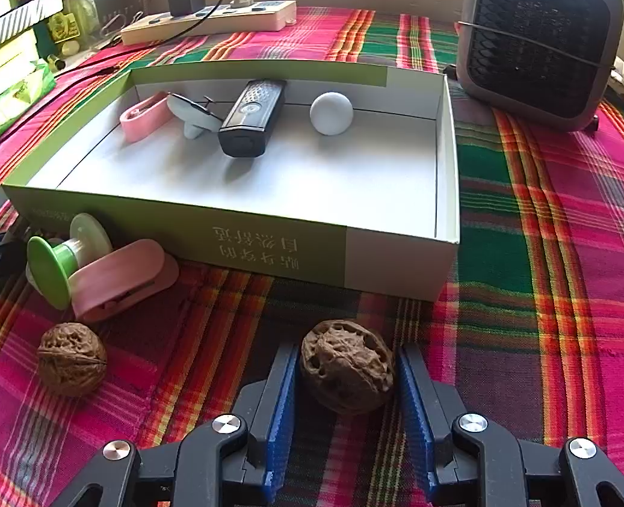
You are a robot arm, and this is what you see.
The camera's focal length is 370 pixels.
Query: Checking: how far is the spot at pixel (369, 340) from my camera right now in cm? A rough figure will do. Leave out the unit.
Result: 11
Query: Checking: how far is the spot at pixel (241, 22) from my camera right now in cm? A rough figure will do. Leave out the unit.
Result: 38
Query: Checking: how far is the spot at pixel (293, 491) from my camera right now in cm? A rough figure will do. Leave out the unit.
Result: 10
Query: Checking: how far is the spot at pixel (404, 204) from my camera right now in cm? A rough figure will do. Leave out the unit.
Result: 17
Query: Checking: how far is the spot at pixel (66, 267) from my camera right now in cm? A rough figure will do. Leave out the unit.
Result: 13
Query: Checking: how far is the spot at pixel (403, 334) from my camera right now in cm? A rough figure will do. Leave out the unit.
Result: 13
